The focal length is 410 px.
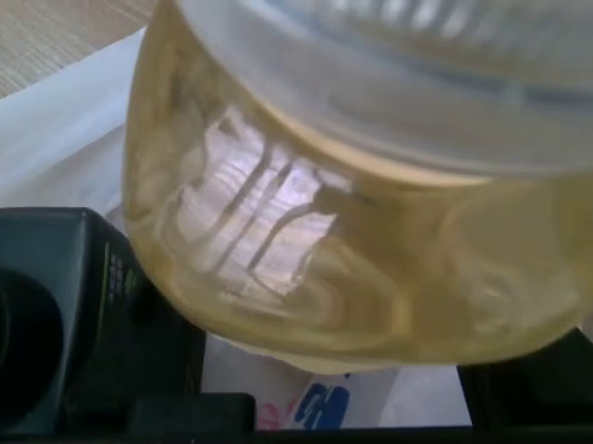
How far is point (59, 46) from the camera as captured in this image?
23.2cm

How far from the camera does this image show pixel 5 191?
0.163 m

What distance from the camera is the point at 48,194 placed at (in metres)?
0.172

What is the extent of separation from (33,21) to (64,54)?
0.125 feet

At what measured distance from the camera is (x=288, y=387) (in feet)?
0.498

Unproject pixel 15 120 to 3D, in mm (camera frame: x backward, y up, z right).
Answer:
(-168, 44, -120)

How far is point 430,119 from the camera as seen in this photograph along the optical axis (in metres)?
0.175

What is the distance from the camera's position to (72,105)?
18.1 centimetres

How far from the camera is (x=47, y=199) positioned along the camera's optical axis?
0.172 metres

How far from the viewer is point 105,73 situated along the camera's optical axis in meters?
0.193

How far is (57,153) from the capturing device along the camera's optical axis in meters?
0.174

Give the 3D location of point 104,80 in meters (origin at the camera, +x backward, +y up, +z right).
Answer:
(-0.192, 0.069, -0.093)

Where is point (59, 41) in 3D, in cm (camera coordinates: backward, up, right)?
(-23.4, 10.8, -14.1)

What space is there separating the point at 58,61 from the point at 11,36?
3.9 cm

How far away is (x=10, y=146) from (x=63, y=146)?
0.066 ft

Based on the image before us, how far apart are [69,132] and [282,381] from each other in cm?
14.2
